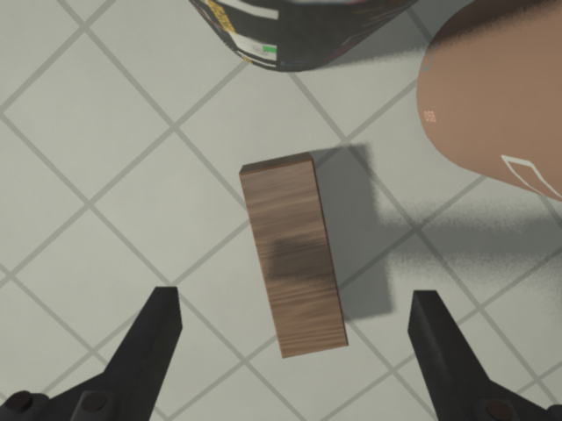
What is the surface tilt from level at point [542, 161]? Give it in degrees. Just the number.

90

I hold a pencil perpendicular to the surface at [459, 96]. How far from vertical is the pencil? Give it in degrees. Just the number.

90

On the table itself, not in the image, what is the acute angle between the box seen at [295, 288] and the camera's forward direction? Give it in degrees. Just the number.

8

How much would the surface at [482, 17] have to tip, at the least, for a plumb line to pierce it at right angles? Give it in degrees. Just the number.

90

